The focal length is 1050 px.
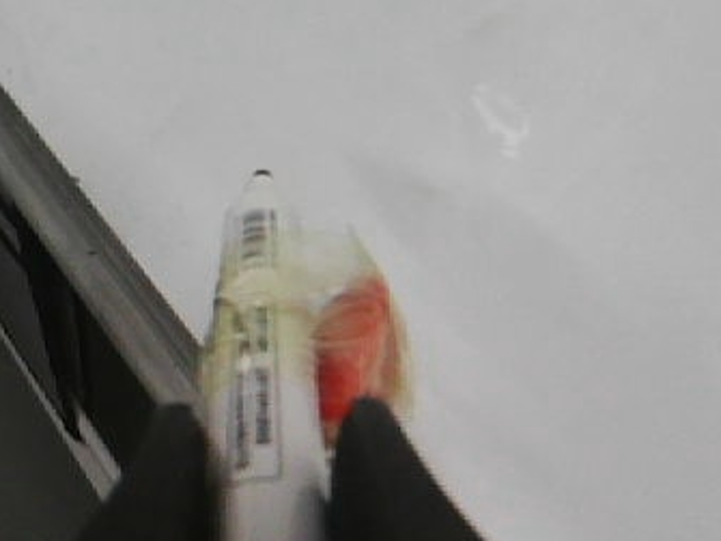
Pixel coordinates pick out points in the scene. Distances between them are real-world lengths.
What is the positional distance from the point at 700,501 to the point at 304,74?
13.7 cm

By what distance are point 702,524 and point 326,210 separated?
11.0 cm

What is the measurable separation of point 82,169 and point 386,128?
10.6 cm

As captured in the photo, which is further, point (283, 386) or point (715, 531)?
point (715, 531)

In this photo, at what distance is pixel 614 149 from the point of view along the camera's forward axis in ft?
0.745

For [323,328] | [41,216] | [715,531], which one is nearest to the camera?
[323,328]

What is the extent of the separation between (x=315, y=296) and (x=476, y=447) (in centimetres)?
10.6

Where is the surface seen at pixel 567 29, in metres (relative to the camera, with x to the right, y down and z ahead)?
(0.046, -0.054, 0.236)

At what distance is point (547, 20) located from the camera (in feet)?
0.783

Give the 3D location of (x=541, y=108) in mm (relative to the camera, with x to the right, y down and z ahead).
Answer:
(40, -36, 237)

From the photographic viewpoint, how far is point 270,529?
0.316ft

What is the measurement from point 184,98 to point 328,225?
0.209ft

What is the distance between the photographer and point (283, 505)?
0.326ft

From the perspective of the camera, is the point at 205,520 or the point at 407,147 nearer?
the point at 205,520

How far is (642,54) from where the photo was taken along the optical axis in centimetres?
22.7

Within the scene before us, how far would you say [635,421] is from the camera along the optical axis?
21.8 cm

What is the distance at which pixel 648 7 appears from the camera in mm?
227

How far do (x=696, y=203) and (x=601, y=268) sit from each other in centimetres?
2.3

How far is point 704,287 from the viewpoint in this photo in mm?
215

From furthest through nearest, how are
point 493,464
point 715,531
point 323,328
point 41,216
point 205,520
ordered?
point 41,216 > point 493,464 > point 715,531 > point 323,328 > point 205,520

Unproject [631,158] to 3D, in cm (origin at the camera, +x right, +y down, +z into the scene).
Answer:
(5.7, -2.4, 22.5)

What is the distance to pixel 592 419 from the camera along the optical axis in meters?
0.223

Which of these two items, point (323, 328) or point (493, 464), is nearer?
point (323, 328)
